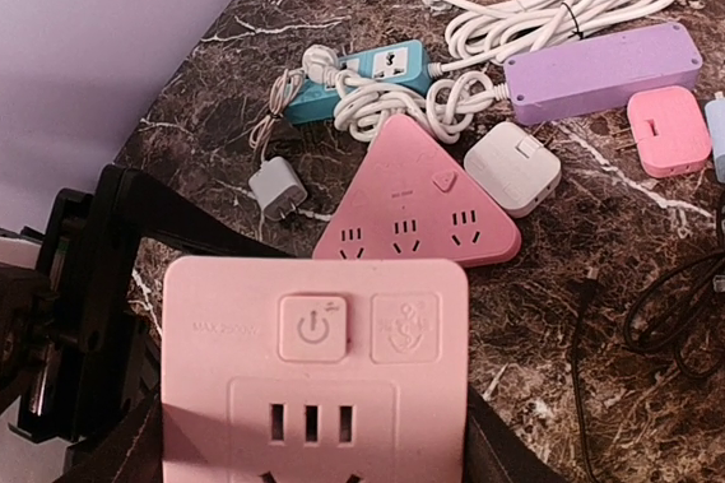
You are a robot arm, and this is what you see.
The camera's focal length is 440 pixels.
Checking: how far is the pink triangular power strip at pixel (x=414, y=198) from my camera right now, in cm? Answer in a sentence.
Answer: From where the picture was taken, the pink triangular power strip at pixel (x=414, y=198) is about 29.7 cm away.
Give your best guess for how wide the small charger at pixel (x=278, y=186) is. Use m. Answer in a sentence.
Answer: The physical width of the small charger at pixel (x=278, y=186) comes out to 0.043 m.
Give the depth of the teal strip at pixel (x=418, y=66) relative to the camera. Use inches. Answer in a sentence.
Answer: The teal strip at pixel (x=418, y=66) sits 14.1 in from the camera.
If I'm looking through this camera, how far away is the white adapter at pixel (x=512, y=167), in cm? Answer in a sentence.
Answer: The camera sees the white adapter at pixel (x=512, y=167) at a depth of 29.0 cm.
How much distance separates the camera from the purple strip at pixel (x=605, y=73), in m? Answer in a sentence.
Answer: The purple strip at pixel (x=605, y=73) sits 0.263 m from the camera.
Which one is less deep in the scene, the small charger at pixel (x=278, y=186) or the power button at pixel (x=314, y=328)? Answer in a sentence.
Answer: Measured from the camera, the closer of the small charger at pixel (x=278, y=186) and the power button at pixel (x=314, y=328) is the power button.
